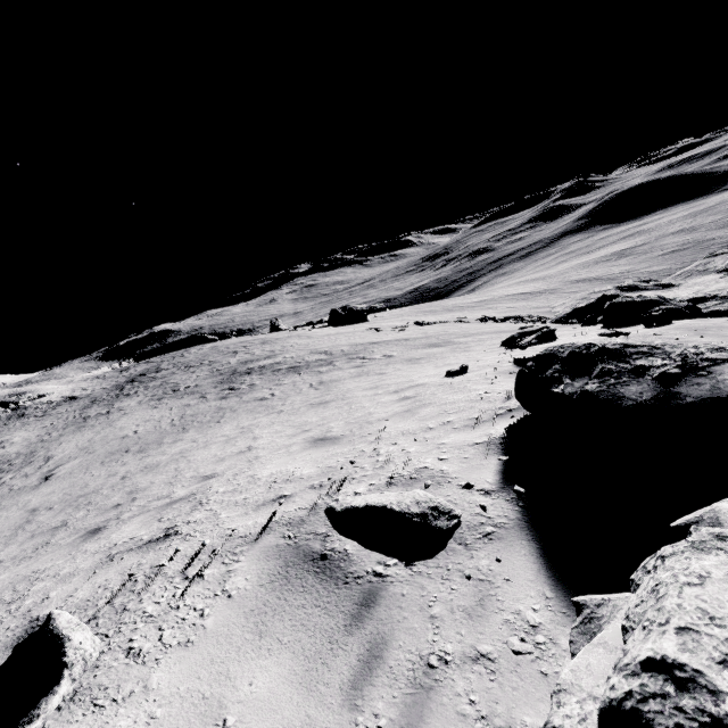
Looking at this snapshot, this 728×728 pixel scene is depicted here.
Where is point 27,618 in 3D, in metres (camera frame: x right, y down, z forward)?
(-2.92, 2.21, 3.17)

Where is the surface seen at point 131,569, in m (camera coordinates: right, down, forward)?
(-2.04, 1.80, 3.20)

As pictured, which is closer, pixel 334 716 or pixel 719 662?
pixel 719 662

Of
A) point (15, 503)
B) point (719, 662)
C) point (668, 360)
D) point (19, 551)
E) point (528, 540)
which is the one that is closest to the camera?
point (719, 662)

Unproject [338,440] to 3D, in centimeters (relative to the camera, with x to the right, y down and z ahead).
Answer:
(-43, 128, 606)

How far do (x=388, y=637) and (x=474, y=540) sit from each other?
2.54ft

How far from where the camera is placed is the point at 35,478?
14094mm

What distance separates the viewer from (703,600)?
0.79 m

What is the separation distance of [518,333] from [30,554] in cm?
1304

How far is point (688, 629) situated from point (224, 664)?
203 centimetres

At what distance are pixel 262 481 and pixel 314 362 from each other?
16533 mm

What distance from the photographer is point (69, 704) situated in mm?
1773

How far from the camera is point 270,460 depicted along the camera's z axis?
250 inches

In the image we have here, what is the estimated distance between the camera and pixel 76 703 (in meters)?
1.76

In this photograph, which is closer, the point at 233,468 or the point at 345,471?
the point at 345,471

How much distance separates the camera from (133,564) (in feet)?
10.8

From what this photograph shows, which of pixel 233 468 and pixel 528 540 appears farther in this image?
pixel 233 468

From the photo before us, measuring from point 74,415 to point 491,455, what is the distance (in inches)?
1509

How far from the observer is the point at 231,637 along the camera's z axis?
202 centimetres

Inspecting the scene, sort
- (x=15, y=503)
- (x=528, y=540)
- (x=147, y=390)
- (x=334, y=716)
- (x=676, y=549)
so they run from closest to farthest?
(x=676, y=549)
(x=334, y=716)
(x=528, y=540)
(x=15, y=503)
(x=147, y=390)

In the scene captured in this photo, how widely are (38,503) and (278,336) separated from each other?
3445 cm

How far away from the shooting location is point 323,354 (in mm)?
23453

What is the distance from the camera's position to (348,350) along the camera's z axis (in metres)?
22.4
